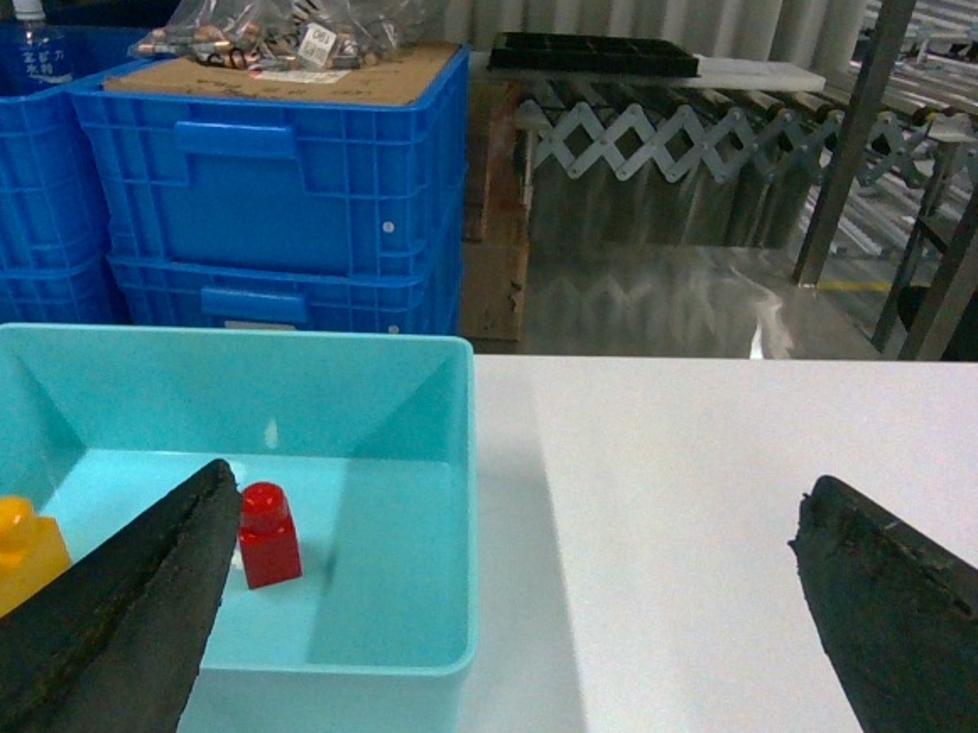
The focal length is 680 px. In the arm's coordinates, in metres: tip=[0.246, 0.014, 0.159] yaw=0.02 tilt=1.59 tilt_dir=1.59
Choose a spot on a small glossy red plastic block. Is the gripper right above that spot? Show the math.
Small glossy red plastic block: pixel (266, 527)
Going straight down, the gripper lands: below the picture
Gap right in the picture ~ -0.107 m
Gap up in the picture ~ 0.195 m
Picture right, in the arm's axes = (cos(yaw), sin(yaw)) = (cos(0.02), sin(0.02)) = (1.000, 0.020)
Picture up, in the arm's axes = (-sin(yaw), cos(yaw)) = (-0.020, 1.000)
Move = gap right * picture right + gap up * picture up = -0.107 * (1.000, 0.020) + 0.195 * (-0.020, 1.000) = (-0.111, 0.193) m
New position = tip + move = (0.246, 0.014) + (-0.111, 0.193) = (0.135, 0.207) m
Distance to move = sqrt((-0.111)**2 + 0.193**2) = 0.223 m
Lined up (within 0.02 m)? 0.223 >= 0.02, so no
